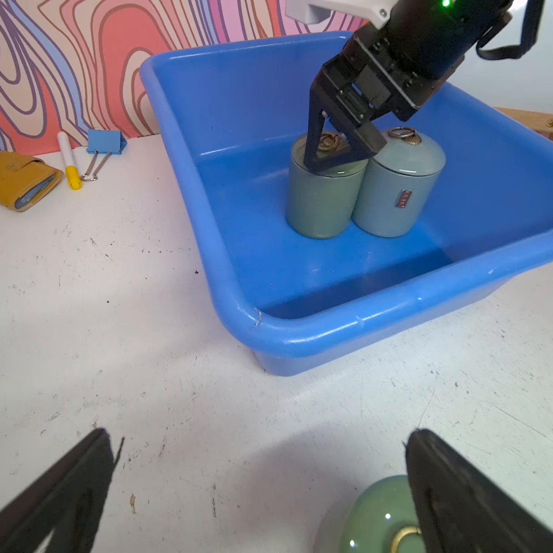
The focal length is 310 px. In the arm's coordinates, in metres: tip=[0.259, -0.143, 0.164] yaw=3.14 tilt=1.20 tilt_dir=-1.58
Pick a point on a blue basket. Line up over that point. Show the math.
Blue basket: pixel (308, 298)
Spot straight below the gripper: (256, 512)
Gap right in the picture ≈ 0.052 m
Gap up in the picture ≈ 0.165 m
Picture right, in the arm's axes = (cos(yaw), sin(yaw)) = (cos(3.14), sin(3.14)) = (-1.000, 0.002)
Picture up, in the arm's axes = (-sin(yaw), cos(yaw)) = (-0.002, -1.000)
Move = gap right × picture right + gap up × picture up = 0.052 × (-1.000, 0.002) + 0.165 × (-0.002, -1.000) = (-0.052, -0.165) m
Target = tip + move = (0.259, -0.143) + (-0.052, -0.165) = (0.207, -0.308) m
Length of the move = √((-0.052)² + (-0.165)²) = 0.173 m
Lined up to begin with (within 0.02 m)? 0.173 ≥ 0.02, so no
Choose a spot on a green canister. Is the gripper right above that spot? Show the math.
Green canister: pixel (402, 171)
Spot straight below the gripper: (256, 512)
Gap right in the picture ≈ 0.142 m
Gap up in the picture ≈ 0.242 m
Picture right, in the arm's axes = (cos(yaw), sin(yaw)) = (cos(3.14), sin(3.14)) = (-1.000, 0.002)
Picture up, in the arm's axes = (-sin(yaw), cos(yaw)) = (-0.002, -1.000)
Move = gap right × picture right + gap up × picture up = 0.142 × (-1.000, 0.002) + 0.242 × (-0.002, -1.000) = (-0.142, -0.242) m
Target = tip + move = (0.259, -0.143) + (-0.142, -0.242) = (0.117, -0.385) m
Length of the move = √((-0.142)² + (-0.242)²) = 0.281 m
Lined up (within 0.02 m)? 0.281 ≥ 0.02, so no
